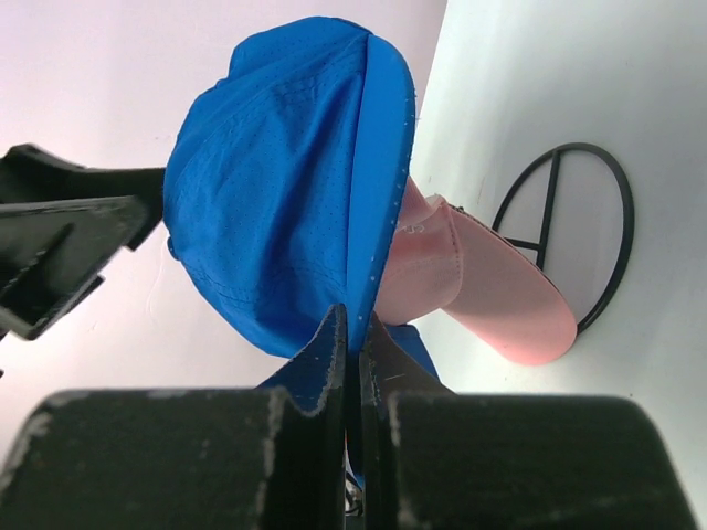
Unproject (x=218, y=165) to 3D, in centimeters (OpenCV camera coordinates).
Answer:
(-6.4, -4.7, 19.6)

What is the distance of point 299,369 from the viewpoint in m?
0.091

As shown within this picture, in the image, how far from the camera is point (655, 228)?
0.224 metres

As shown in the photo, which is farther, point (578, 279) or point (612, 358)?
point (578, 279)

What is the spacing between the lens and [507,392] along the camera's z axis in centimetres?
31.9

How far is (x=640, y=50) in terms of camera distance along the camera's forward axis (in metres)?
0.258

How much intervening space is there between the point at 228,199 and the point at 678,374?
22.2 cm

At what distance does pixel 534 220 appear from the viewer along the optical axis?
32.7 cm

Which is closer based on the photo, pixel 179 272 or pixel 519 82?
pixel 519 82

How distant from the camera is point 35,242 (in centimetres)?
21.1

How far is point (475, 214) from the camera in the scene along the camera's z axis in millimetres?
418

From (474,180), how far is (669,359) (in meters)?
0.266

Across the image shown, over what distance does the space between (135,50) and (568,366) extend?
669 mm

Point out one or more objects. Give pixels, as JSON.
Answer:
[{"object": "black wire stand", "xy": [549, 210]}]

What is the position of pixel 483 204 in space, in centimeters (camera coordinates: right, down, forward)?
(11.7, -5.9, 40.7)

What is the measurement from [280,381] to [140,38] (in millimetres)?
687

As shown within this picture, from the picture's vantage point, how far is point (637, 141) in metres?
0.246

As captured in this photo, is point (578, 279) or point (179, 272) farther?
point (179, 272)
